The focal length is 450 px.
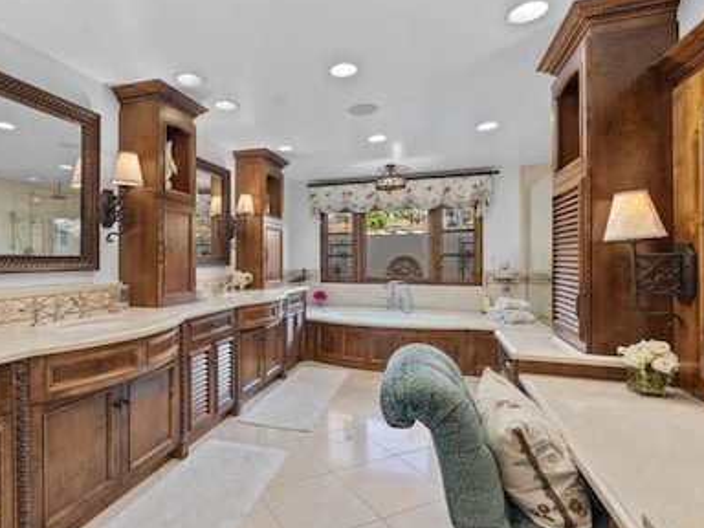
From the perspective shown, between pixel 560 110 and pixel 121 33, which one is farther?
pixel 560 110

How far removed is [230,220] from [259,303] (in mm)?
1144

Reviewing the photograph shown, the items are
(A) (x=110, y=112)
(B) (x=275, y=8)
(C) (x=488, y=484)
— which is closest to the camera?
(C) (x=488, y=484)

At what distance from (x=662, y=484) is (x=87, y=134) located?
3.03 m

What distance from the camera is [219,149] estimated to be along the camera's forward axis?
13.9 ft

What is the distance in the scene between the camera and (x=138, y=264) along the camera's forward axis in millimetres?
2838

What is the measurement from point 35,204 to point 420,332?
3.70m

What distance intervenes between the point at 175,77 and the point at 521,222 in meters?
4.07

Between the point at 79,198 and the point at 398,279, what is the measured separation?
4.00 metres

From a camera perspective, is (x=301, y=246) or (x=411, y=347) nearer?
(x=411, y=347)

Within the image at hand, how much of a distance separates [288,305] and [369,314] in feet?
3.83

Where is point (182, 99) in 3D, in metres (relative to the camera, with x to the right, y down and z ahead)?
(-1.16, -1.11, 2.92)

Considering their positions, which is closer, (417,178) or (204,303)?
(204,303)

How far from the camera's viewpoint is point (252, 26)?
2117 millimetres

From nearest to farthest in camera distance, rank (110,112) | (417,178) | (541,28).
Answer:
(541,28) < (110,112) < (417,178)

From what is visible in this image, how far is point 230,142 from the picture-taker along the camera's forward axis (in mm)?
4155

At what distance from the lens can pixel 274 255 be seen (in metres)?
5.22

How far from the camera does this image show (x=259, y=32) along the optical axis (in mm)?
2172

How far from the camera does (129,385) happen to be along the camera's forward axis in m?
2.12

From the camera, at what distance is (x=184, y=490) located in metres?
2.26

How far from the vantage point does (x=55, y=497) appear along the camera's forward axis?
1707mm

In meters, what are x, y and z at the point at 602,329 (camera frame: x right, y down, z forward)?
(1.06, 0.28, 2.17)

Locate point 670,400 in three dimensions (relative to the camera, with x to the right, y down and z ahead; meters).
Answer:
(1.14, 0.50, 1.88)
